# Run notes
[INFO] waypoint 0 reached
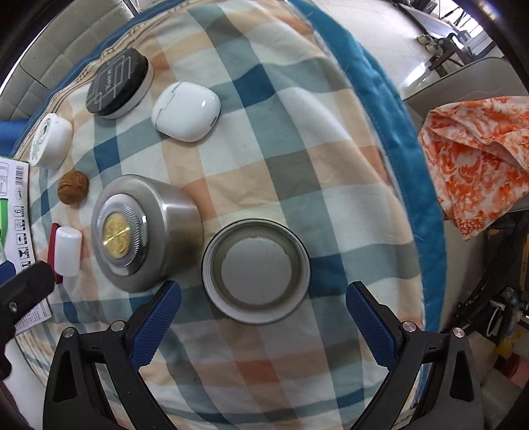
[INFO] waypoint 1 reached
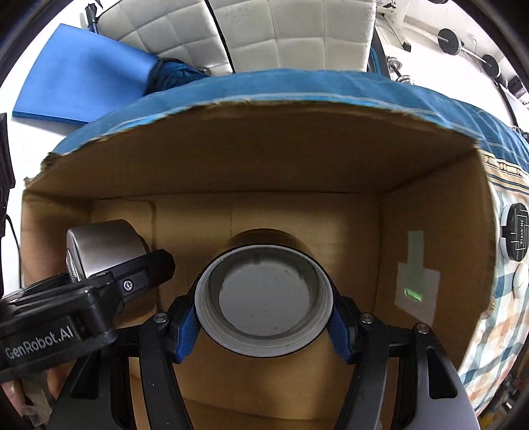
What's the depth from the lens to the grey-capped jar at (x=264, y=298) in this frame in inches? Roughly 3.4 inches
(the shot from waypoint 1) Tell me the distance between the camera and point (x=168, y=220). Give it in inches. Roughly 6.7 inches
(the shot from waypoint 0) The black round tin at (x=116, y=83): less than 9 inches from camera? Yes
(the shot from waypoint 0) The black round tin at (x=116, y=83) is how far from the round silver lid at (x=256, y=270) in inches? Roughly 8.0 inches
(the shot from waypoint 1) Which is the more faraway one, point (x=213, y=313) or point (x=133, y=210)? Point (x=133, y=210)
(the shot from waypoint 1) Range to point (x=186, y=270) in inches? Roughly 6.6 inches
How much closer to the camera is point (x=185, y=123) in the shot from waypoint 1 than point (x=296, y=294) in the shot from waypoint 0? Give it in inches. 2.3 inches
